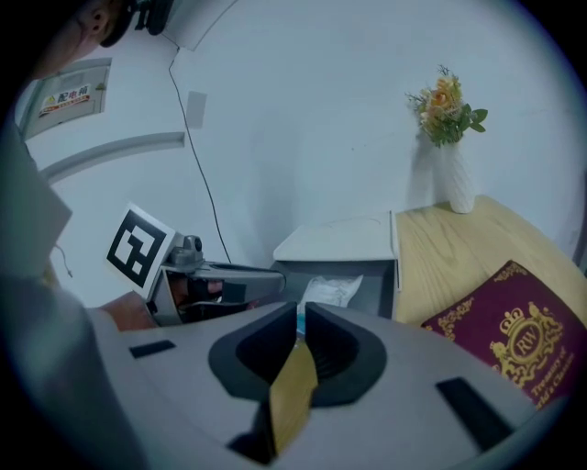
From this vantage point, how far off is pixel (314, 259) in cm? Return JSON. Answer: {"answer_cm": 23.5}
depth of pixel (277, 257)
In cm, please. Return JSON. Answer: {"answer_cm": 29.8}
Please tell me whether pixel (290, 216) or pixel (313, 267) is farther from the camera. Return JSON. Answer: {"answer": "pixel (290, 216)"}
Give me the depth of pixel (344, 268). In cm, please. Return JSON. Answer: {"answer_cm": 22.9}
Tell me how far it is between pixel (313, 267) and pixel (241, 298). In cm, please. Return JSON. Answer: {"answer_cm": 17.2}
